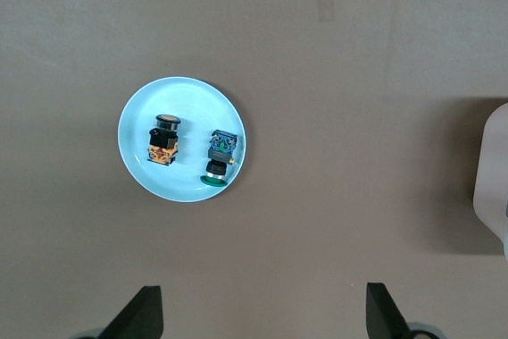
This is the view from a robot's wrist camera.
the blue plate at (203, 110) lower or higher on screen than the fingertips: higher
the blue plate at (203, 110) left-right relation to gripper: left
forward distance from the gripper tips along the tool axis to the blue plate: 35 cm
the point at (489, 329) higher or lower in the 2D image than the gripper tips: lower
